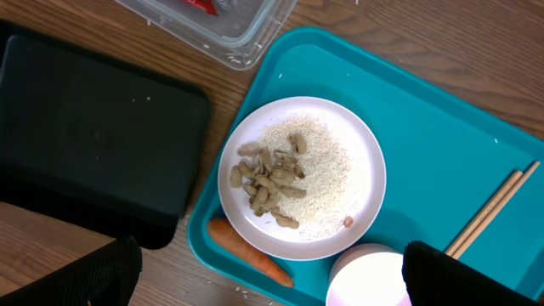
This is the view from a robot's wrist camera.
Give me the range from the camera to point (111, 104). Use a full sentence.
The distance from the camera to point (111, 104) comes out to 0.319 metres.

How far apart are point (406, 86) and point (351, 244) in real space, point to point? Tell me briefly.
Between point (406, 86) and point (351, 244), the distance is 0.195 metres.

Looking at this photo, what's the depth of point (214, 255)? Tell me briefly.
Point (214, 255) lies at roughly 0.338 metres from the camera.

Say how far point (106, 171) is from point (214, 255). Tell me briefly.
The distance of point (106, 171) from point (214, 255) is about 0.165 metres.

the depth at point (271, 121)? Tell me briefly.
The range from the camera to point (271, 121) is 0.309 metres.

